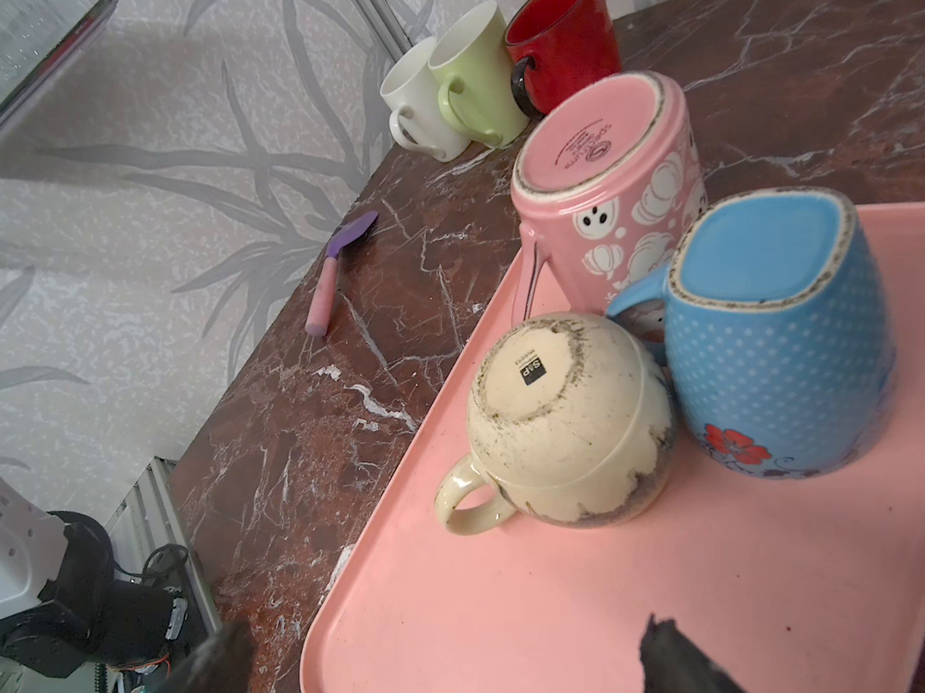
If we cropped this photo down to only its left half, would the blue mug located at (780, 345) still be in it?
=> No
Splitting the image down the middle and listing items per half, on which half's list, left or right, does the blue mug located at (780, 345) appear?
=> Right
